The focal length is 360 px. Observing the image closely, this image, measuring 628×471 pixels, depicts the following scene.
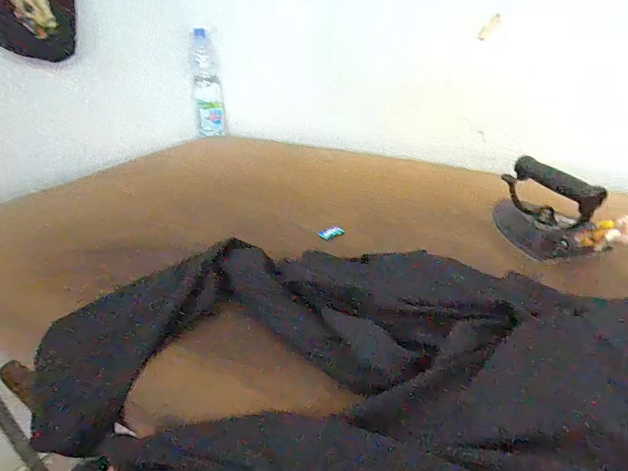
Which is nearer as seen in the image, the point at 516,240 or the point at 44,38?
the point at 516,240

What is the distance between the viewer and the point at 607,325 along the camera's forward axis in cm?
40.3

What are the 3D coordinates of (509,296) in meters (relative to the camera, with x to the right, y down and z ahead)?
(0.240, 0.075, 0.445)

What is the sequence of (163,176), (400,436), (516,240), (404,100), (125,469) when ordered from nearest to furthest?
(125,469) → (400,436) → (516,240) → (163,176) → (404,100)

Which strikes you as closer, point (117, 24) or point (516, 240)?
point (516, 240)

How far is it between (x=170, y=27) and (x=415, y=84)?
0.751 metres

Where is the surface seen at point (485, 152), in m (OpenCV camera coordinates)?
(0.456, -0.220, 0.960)

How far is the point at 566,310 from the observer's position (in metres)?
0.426

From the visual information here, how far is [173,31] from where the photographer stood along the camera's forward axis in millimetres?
1085

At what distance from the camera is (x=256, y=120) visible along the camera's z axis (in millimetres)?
1299

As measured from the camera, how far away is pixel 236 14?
1.151 m

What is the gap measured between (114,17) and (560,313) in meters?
1.163

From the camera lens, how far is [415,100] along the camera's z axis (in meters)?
1.126

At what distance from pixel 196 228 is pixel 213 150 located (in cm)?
21.1

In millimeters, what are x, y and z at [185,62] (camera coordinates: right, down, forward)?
(-409, -553, 1156)

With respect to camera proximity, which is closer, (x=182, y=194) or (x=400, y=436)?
(x=400, y=436)

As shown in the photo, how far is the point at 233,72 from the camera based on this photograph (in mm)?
1241

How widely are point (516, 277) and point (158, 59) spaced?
3.699ft

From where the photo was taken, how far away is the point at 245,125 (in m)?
1.314

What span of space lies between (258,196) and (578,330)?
0.790 metres

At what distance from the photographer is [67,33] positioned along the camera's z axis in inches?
36.48

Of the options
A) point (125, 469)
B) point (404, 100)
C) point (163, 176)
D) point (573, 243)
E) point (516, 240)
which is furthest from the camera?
point (404, 100)

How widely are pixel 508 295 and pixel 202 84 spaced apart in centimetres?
114.9
